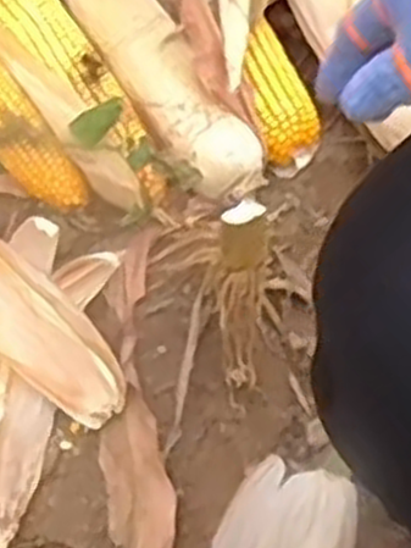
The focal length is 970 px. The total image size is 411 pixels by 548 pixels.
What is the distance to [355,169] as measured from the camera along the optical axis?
74.1cm

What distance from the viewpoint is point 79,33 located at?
690 mm

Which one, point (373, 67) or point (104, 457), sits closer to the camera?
point (373, 67)

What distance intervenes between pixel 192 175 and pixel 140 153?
0.069 m

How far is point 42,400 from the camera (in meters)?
0.664

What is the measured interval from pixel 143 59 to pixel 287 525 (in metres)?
0.342

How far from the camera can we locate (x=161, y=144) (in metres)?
0.692

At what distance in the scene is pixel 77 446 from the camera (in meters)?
0.667

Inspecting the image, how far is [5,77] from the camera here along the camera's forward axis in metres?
0.692

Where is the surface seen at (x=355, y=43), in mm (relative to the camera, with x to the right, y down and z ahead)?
(69, -107, 461)

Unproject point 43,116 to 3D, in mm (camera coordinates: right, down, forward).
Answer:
(-114, -110, 682)

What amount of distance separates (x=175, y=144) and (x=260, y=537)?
279mm

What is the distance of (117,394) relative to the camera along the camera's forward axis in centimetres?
63.8

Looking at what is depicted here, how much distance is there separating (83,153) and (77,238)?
0.215 feet

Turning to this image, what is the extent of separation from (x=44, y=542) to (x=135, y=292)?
0.605 ft

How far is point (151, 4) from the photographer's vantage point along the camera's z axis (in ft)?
2.324

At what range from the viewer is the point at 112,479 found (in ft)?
2.143

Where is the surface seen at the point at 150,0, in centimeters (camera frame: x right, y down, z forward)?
(-4.0, -19.6, 71.0)

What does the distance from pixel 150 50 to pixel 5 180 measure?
140mm
